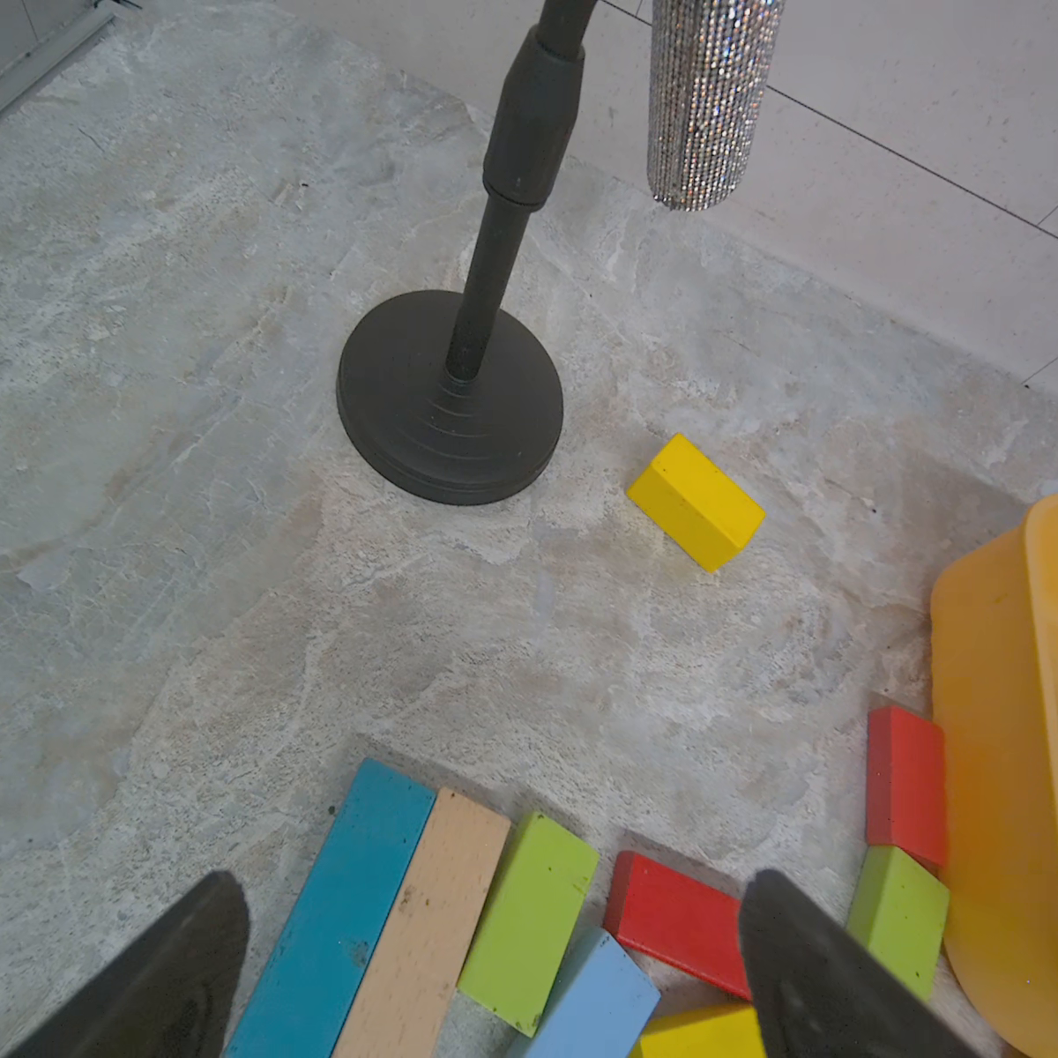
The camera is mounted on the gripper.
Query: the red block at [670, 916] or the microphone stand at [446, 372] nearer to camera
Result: The red block is nearer.
